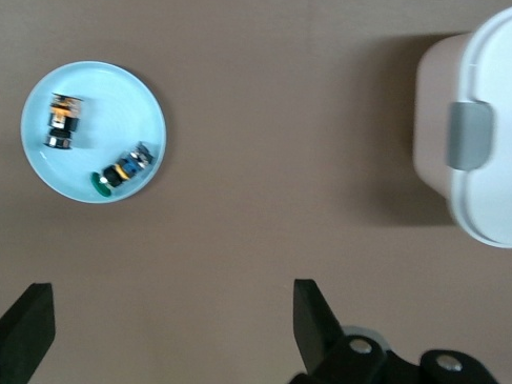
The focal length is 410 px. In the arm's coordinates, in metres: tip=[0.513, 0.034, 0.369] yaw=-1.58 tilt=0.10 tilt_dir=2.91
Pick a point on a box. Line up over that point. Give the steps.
Box: pixel (493, 142)
Where the gripper would land: (200, 129)
Gap right in the image ≈ 0.279 m
Gap up in the image ≈ 0.011 m (as if seen from straight overhead; perspective puts the point's pixel below the landing spot)
Image right, in the arm's axes = (cos(yaw), sin(yaw)) = (cos(-1.58), sin(-1.58)) = (-0.009, -1.000)
Image up, in the arm's axes = (-sin(yaw), cos(yaw)) = (1.000, -0.009)
Move = gap right × image right + gap up × image up = 0.279 × (-0.009, -1.000) + 0.011 × (1.000, -0.009) = (0.008, -0.279) m
Target = tip + move = (0.513, 0.034) + (0.008, -0.279) = (0.521, -0.245) m
Length of the move = √(0.008² + (-0.279)²) = 0.279 m
Lined up already (within 0.02 m)? 0.279 ≥ 0.02, so no
